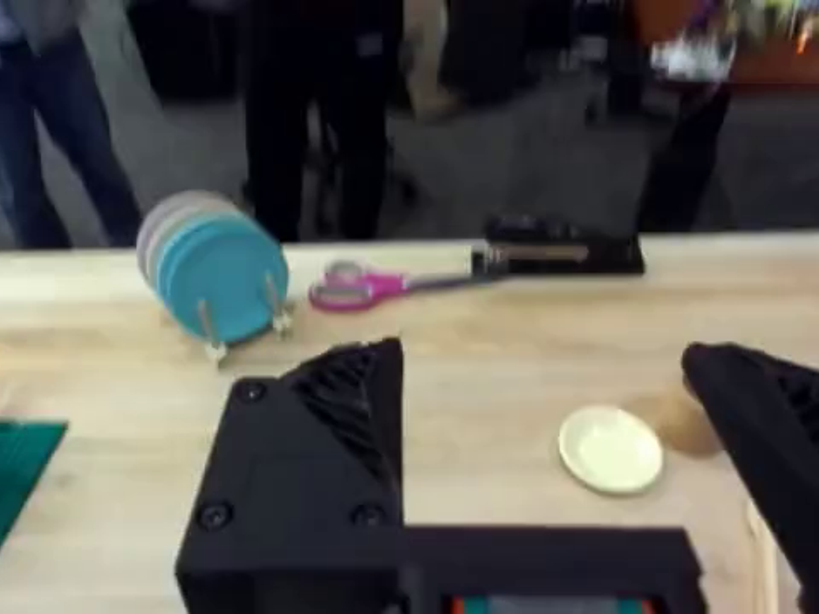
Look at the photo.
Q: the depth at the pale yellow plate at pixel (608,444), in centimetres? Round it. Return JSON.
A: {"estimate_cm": 50}
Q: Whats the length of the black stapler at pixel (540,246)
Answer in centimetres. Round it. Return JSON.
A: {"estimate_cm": 16}
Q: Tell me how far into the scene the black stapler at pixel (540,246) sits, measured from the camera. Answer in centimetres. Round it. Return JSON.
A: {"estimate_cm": 65}
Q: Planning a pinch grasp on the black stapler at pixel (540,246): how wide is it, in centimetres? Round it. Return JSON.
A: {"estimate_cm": 6}
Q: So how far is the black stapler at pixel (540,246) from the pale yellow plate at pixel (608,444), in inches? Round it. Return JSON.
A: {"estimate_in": 9}
